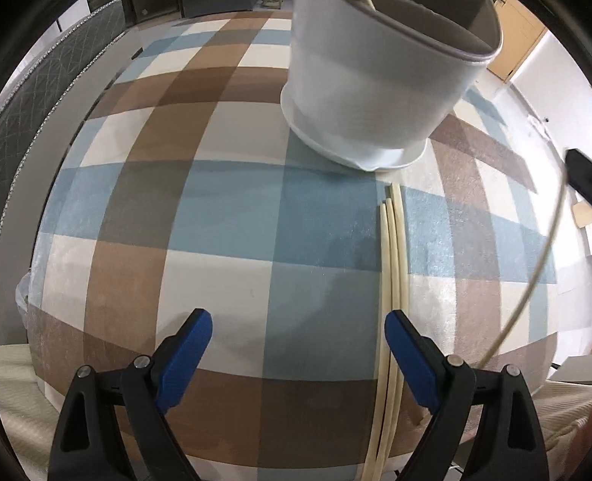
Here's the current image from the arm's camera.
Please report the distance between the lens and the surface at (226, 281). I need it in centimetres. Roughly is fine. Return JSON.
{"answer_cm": 12}
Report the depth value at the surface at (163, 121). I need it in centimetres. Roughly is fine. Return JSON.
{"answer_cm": 15}
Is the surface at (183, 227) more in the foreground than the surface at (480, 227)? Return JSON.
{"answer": true}
